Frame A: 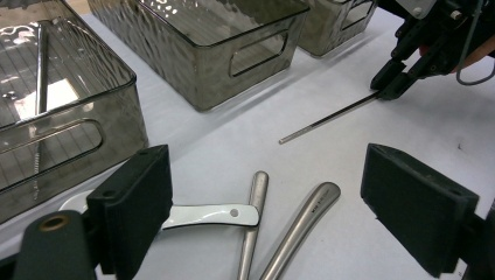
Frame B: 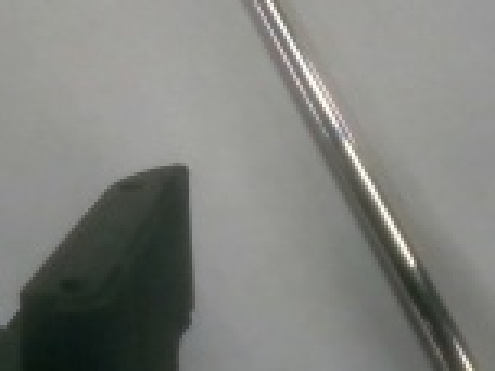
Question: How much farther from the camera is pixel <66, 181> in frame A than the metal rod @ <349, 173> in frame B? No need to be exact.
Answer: 0.03 m.

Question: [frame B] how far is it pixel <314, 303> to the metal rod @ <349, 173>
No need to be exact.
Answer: 0.03 m.

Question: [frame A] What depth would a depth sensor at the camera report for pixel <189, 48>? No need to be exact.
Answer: 0.21 m.

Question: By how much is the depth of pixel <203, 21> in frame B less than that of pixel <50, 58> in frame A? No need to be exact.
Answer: 0.13 m.

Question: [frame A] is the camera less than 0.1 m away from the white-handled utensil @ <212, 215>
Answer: No.

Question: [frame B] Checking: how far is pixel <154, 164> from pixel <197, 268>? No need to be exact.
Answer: 0.02 m.

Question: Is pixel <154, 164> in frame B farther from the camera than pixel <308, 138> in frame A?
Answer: No.

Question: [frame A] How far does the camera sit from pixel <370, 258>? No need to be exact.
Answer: 0.19 m.

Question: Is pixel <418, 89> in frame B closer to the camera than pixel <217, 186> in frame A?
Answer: Yes.

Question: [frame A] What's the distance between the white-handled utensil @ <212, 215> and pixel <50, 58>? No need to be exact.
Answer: 0.26 m.

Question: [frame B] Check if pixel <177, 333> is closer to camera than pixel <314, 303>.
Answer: Yes.

